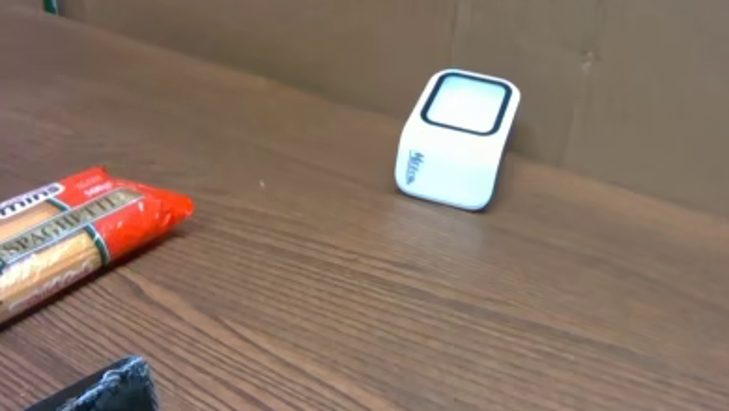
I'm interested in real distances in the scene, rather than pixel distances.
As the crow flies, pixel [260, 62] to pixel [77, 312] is 492 millimeters.
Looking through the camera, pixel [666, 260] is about 475 millimeters away.
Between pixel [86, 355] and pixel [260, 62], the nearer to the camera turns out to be pixel [86, 355].
